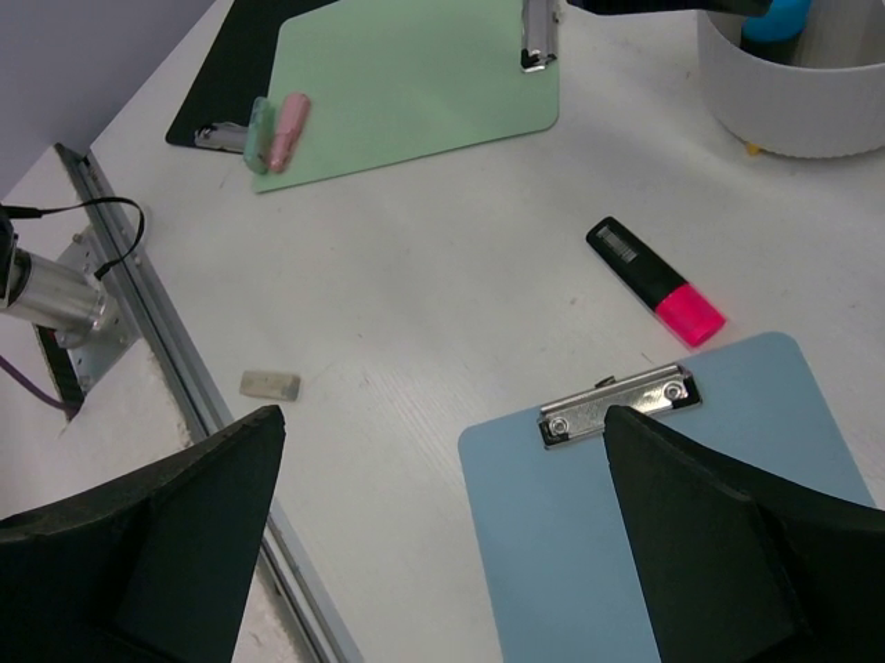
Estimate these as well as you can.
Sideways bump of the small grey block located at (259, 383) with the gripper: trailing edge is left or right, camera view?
right
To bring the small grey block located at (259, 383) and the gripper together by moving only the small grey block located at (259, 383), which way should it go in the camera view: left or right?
right
